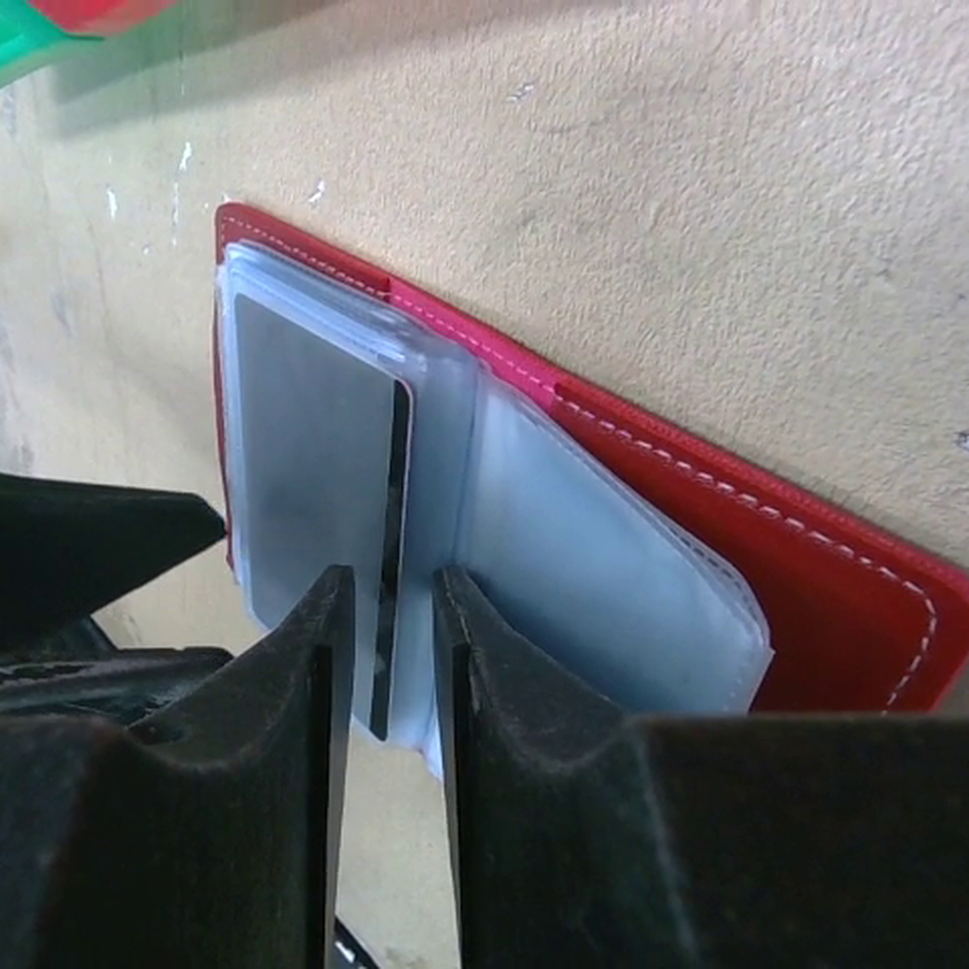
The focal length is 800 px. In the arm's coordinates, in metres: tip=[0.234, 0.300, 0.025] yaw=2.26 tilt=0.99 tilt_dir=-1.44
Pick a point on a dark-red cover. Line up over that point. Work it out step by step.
Dark-red cover: pixel (877, 624)
Spot straight below the gripper: (392, 579)
Offset right in the image ~ 0.076 m
Offset up in the image ~ 0.025 m (measured parallel to the ground, though from here the point appears below the landing spot)
Image right, in the arm's axes = (cos(yaw), sin(yaw)) = (cos(2.26), sin(2.26)) = (-0.636, 0.772)
Image up, in the arm's axes = (-sin(yaw), cos(yaw)) = (-0.772, -0.636)
Move = offset right * image right + offset up * image up = 0.076 * (-0.636, 0.772) + 0.025 * (-0.772, -0.636) = (-0.068, 0.043) m
New position = tip + move = (0.234, 0.300) + (-0.068, 0.043) = (0.166, 0.343) m
Distance to move = sqrt((-0.068)**2 + 0.043**2) = 0.080 m
Lined up to begin with (within 0.02 m)? 0.080 >= 0.02, so no
